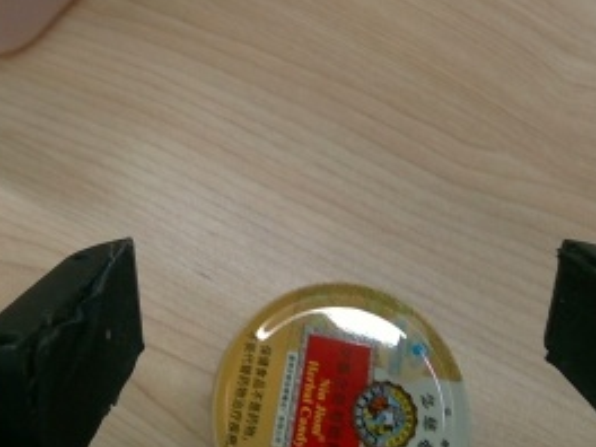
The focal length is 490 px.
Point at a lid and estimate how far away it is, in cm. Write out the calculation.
Location: (342, 412)
Edges: (215, 391), (463, 391)
Size in pixels = 463 - 215 = 248 px
Physical size: about 6.6 cm
Distance = focal length * physical size / size in pixels = 490 * 6.6 / 248 = 13.0 cm
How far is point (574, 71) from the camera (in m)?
0.21
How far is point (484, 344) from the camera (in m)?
0.17
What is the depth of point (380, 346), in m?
0.13
